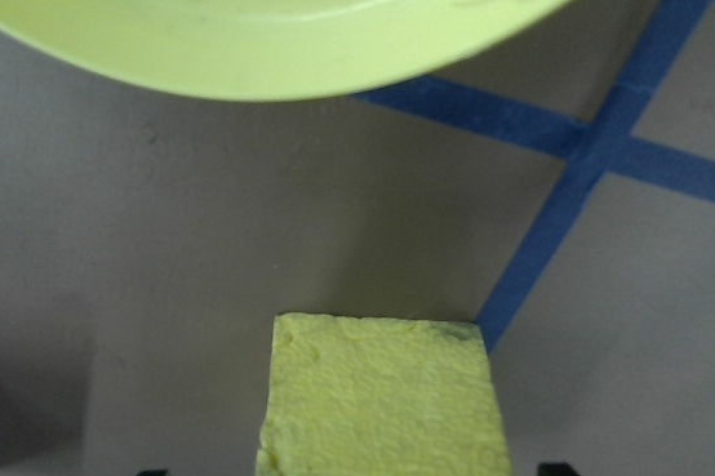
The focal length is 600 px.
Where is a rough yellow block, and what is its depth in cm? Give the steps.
Position in the image: (383, 467)
Edges: (261, 440), (503, 440)
Apparent size = 503 - 261 = 242 px
Physical size ≈ 5.7 cm
Depth = focal length × physical size / apparent size = 600 × 5.7 / 242 = 14.1 cm
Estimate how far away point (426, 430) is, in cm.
14.2
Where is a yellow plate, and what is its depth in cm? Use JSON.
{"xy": [252, 25], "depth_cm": 11.9}
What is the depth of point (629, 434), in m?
0.197
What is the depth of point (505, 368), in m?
0.183
